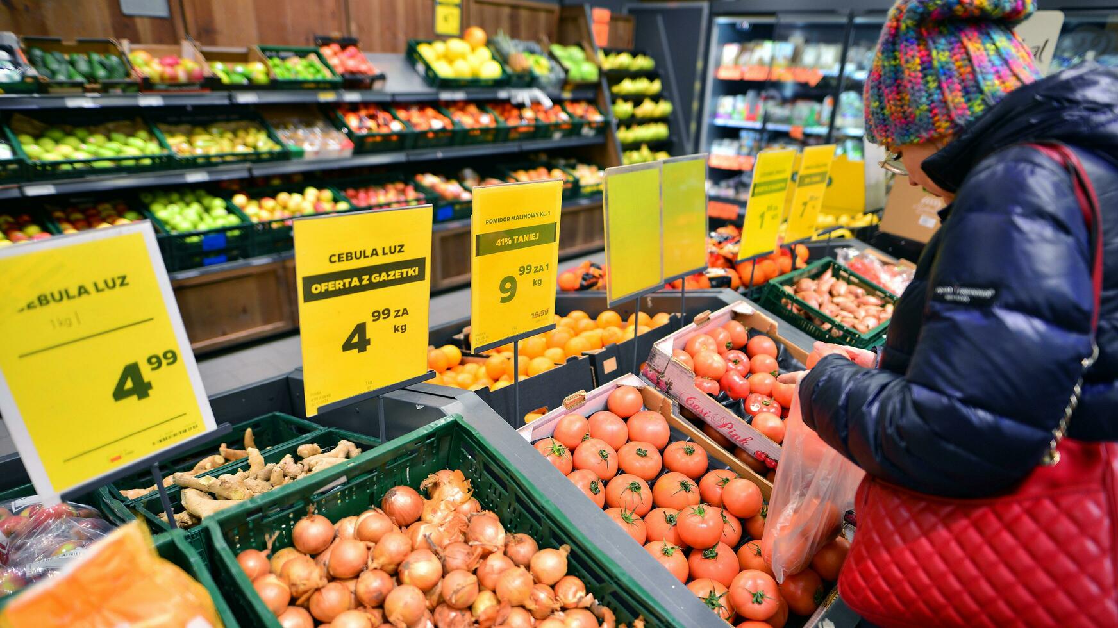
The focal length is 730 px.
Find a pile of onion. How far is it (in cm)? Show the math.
Position in the image: (418, 566)
Edge pixels: (237, 560), (583, 584)
Apparent span = √((583 − 237)² + (584 − 560)²) = 347 px
Physical span ≈ 38.2 cm
Depth = focal length × physical span / apparent span = 730 × 38.2 / 347 = 80.4 cm
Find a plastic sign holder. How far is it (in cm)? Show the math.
Position in the image: (512, 266)
Edge pixels: (515, 416), (521, 183)
Apparent span = √((521 − 515)² + (416 − 183)²) = 233 px
Physical span ≈ 33.7 cm
Depth = focal length × physical span / apparent span = 730 × 33.7 / 233 = 105.6 cm
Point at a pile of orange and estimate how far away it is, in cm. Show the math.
Position in the image: (536, 350)
Edge pixels: (432, 381), (668, 314)
Apparent span = √((668 − 432)² + (381 − 314)²) = 245 px
Physical span ≈ 49.4 cm
Depth = focal length × physical span / apparent span = 730 × 49.4 / 245 = 147.2 cm
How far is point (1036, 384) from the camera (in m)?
0.599
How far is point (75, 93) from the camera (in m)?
1.953
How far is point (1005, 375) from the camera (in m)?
0.599
